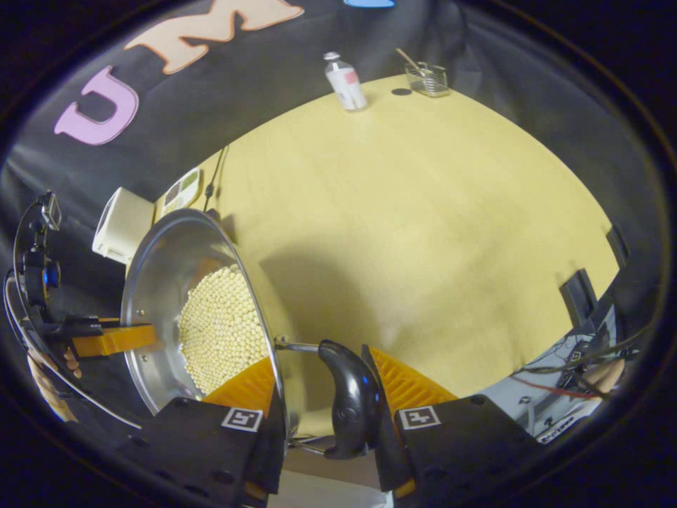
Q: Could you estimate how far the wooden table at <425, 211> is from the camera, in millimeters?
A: 295 millimeters
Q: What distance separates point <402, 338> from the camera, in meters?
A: 0.241 meters
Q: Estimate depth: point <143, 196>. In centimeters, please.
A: 53.8 centimeters
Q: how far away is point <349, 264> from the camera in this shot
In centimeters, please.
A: 30.1 centimeters
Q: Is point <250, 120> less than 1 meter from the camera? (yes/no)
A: yes
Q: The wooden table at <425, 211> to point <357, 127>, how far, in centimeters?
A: 27.7 centimeters
